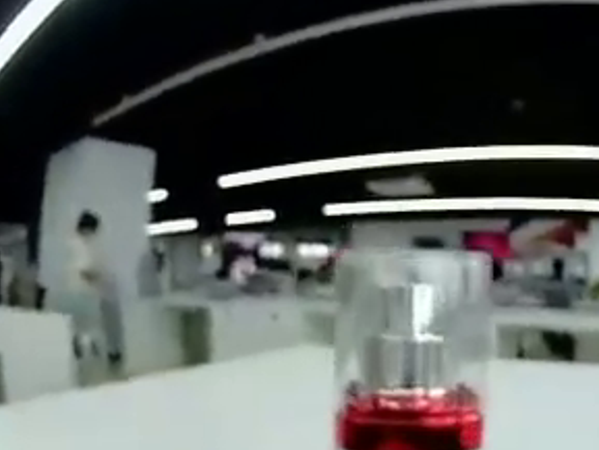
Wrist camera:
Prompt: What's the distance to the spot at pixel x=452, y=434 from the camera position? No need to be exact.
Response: I'd say 0.10 m.

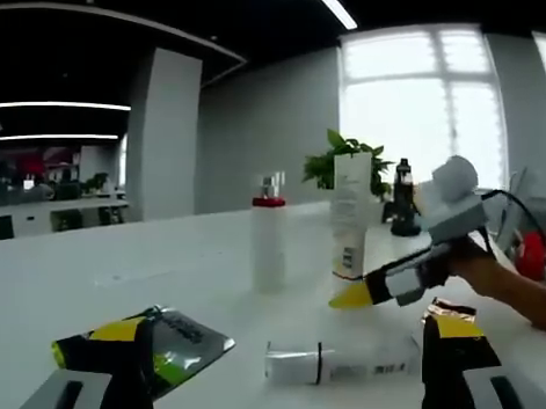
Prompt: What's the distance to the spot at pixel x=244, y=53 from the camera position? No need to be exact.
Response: I'd say 2.80 m.

